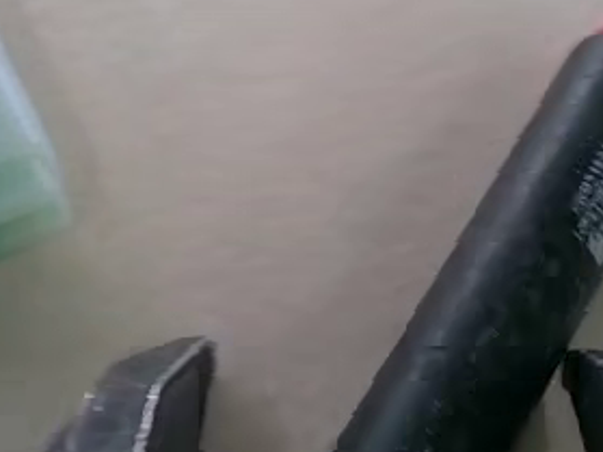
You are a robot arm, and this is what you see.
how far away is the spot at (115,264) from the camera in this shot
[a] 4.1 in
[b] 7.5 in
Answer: a
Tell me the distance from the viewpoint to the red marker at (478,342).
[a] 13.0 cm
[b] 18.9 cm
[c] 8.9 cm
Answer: c
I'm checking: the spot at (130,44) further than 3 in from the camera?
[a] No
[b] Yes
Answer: b
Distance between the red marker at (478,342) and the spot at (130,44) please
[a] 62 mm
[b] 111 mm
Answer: a
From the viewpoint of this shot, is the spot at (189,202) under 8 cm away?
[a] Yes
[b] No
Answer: b
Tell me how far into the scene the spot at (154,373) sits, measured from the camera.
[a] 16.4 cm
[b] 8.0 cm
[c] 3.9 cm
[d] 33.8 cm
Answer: b
